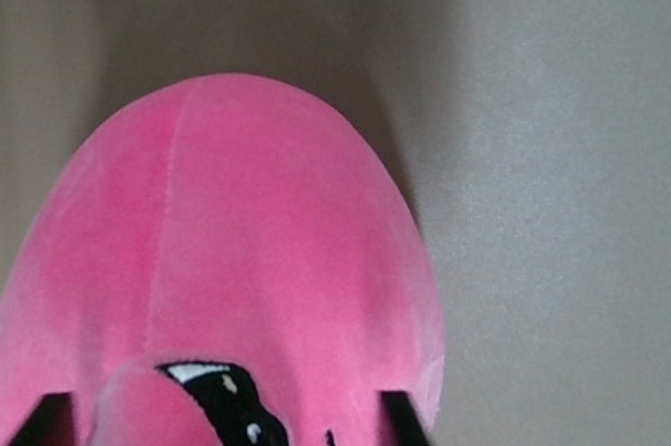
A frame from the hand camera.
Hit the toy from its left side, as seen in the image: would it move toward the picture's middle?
Yes.

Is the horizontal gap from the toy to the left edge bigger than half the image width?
No.

